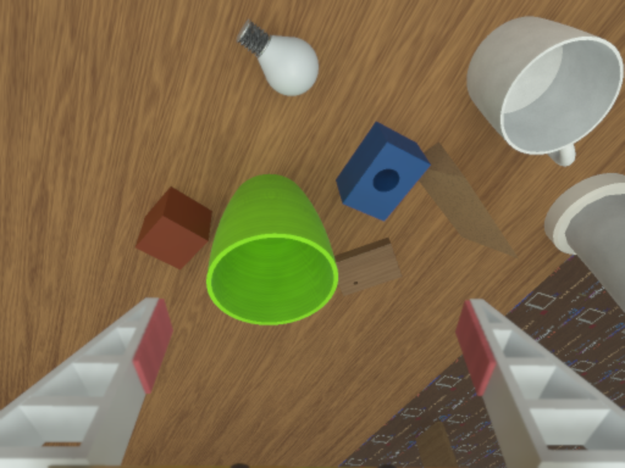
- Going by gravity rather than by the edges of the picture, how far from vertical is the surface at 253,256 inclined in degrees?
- 12 degrees
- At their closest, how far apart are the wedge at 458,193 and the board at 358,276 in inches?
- 2.2 in
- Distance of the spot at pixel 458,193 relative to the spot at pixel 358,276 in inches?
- 5.5 in
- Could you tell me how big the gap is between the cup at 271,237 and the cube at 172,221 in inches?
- 0.3 in
